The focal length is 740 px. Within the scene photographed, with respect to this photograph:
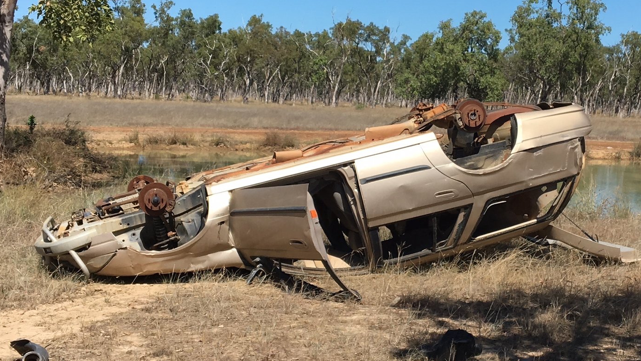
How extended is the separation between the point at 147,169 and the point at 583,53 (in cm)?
4408

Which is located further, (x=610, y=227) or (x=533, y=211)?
(x=610, y=227)

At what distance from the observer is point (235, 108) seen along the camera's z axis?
201 feet

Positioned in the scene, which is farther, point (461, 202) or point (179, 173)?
point (179, 173)

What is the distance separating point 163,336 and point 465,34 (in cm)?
5856

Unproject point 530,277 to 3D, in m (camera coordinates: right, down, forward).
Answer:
(2.50, 1.16, 8.57)

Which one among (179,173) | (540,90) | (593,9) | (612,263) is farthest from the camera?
(540,90)

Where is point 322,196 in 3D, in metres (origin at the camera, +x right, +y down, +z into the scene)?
(0.04, 0.20, 9.15)

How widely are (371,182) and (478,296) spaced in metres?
1.71

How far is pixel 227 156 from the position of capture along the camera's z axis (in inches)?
1165

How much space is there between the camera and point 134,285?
866 centimetres

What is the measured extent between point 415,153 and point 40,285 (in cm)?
417

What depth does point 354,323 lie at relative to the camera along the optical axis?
23.1ft

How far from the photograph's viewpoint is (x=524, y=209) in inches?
364

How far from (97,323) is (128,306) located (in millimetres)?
661

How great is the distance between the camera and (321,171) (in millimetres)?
7846

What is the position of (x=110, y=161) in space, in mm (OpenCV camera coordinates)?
(-5721, -539, 21362)

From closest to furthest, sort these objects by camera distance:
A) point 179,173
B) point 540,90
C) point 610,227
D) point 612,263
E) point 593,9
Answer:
1. point 612,263
2. point 610,227
3. point 179,173
4. point 593,9
5. point 540,90

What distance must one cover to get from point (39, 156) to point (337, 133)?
2118cm

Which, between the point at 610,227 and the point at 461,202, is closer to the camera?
the point at 461,202

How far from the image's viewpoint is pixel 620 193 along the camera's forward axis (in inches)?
764

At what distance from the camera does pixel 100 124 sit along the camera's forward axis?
38.0 meters

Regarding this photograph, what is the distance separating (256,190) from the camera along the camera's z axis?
7.87 m
